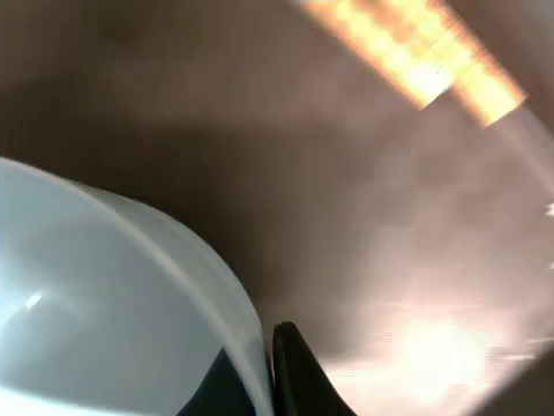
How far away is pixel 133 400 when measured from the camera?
95 millimetres

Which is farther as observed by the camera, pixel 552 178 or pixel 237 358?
pixel 552 178

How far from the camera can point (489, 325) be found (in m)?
0.129

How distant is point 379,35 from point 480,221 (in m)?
0.069

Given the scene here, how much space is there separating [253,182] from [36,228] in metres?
0.063

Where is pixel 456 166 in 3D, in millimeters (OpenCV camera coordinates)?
(59, -14, 125)

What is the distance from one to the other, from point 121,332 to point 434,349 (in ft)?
0.330

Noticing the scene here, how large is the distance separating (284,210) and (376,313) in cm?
4.7

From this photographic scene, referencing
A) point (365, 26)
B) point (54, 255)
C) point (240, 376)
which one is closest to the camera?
point (240, 376)

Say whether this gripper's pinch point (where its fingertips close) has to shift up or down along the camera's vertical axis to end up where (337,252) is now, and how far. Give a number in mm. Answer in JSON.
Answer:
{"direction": "up", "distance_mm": 19}

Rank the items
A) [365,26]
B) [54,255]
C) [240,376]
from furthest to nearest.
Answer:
1. [365,26]
2. [54,255]
3. [240,376]

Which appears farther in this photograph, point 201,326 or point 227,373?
point 201,326

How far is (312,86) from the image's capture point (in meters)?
0.122

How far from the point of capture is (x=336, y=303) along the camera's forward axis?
126 millimetres

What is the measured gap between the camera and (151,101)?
0.120m

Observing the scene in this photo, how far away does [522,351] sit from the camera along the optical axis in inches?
5.08

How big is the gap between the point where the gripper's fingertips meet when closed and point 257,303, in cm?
3.0

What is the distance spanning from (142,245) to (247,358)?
0.037m

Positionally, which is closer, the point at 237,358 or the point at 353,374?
the point at 237,358

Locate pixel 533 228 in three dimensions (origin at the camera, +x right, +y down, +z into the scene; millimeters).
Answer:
(86, 7, 127)

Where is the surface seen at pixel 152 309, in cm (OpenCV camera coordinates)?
(-3.1, 2.5, 9.3)

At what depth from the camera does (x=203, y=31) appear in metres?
0.120

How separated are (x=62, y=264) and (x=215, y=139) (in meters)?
0.058

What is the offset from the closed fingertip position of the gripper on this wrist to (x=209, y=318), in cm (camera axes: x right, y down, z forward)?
(-1.2, -0.8, -0.7)

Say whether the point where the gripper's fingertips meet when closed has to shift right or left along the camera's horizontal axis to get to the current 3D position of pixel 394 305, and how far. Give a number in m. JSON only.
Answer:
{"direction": "right", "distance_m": 0.043}

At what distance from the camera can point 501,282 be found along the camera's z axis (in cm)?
12.8

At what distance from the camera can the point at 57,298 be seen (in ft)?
0.304
